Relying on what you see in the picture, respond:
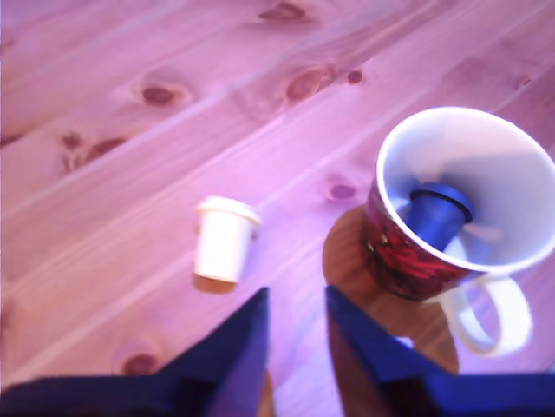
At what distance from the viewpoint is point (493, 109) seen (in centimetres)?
29.5

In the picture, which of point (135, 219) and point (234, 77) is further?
point (234, 77)

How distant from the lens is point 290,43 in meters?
0.32

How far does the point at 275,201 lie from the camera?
0.846 ft

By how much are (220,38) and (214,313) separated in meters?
0.22

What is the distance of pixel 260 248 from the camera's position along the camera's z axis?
24.4 centimetres

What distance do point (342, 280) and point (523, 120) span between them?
18.7 centimetres

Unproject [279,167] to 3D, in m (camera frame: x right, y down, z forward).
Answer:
(0.001, -0.029, 0.270)

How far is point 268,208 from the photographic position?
256mm

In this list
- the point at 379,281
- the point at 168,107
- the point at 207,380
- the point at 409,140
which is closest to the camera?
the point at 207,380

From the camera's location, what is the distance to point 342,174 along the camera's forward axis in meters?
0.27

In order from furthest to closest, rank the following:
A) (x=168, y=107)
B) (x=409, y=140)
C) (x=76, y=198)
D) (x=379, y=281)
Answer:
(x=168, y=107) > (x=76, y=198) > (x=379, y=281) > (x=409, y=140)

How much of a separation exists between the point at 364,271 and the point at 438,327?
51 mm

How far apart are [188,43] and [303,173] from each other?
0.488 feet

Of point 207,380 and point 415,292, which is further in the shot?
point 415,292

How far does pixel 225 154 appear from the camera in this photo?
27.3cm

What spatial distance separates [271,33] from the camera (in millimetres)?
324

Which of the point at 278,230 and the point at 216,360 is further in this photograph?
the point at 278,230

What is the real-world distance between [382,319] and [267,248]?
79 mm

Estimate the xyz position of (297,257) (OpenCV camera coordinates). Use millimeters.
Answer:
(12, 30, 242)

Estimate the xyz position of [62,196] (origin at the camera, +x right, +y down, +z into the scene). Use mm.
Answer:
(-139, -8, 255)

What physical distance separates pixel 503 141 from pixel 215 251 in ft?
0.52

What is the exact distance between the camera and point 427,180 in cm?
23.9
